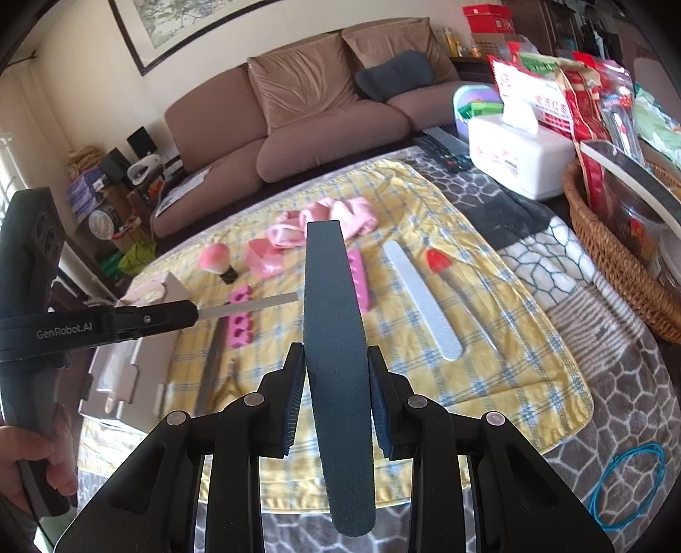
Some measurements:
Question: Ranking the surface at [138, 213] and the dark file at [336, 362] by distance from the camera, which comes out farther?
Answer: Of the surface at [138, 213] and the dark file at [336, 362], the camera is farther from the surface at [138, 213].

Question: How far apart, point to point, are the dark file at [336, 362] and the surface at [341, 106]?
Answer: The direct distance between the dark file at [336, 362] and the surface at [341, 106] works out to 1391 millimetres.

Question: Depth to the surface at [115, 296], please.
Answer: The surface at [115, 296] has a depth from the camera of 1064 millimetres.

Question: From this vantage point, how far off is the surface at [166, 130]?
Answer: The distance from the camera to the surface at [166, 130] comes out to 1290 millimetres.

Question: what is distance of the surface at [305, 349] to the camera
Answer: Relative to the camera, the surface at [305, 349] sits at a depth of 113 millimetres.

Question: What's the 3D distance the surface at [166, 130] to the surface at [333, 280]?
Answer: As the crow flies, the surface at [166, 130] to the surface at [333, 280] is 1927 millimetres.

